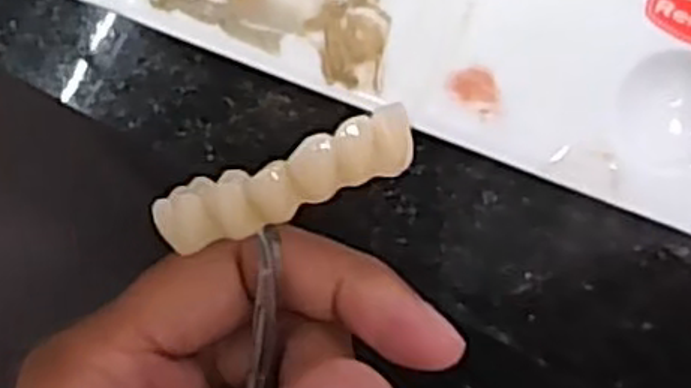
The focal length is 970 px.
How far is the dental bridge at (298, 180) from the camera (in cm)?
15.7
